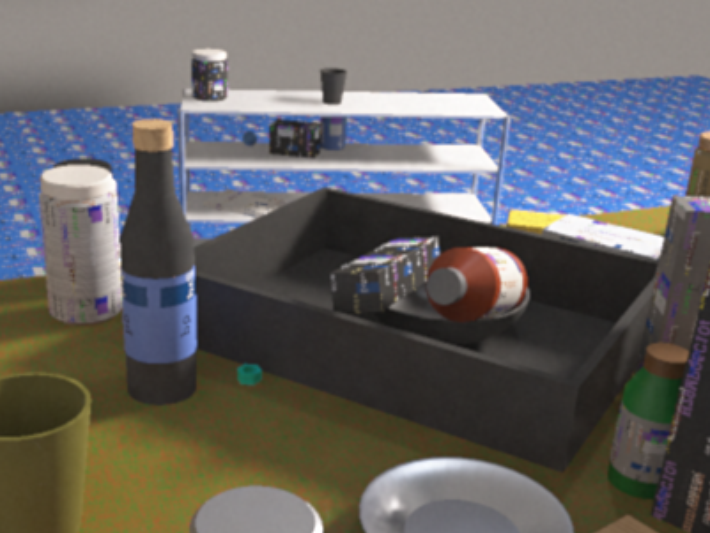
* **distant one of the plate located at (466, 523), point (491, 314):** point (491, 314)
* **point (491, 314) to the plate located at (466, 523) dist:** 0.239 meters
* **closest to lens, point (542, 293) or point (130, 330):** point (130, 330)
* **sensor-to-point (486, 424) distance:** 0.757 meters
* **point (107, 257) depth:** 0.908 meters
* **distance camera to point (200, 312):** 0.875 meters
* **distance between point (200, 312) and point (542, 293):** 0.370 meters
